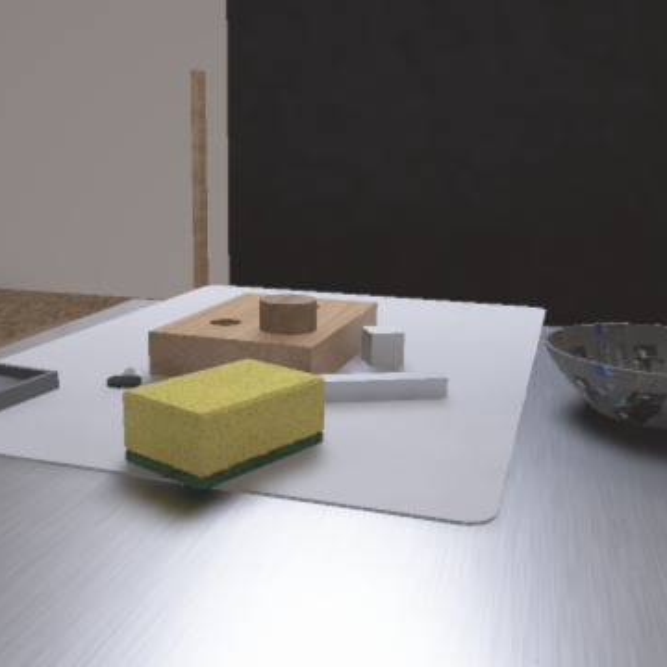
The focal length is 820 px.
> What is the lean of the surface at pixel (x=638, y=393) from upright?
38°.
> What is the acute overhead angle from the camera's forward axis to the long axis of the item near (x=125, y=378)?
5°.
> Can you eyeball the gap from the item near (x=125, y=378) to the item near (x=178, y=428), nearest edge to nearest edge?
102 millimetres.
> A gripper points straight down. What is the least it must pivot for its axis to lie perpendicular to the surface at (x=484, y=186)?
90°.
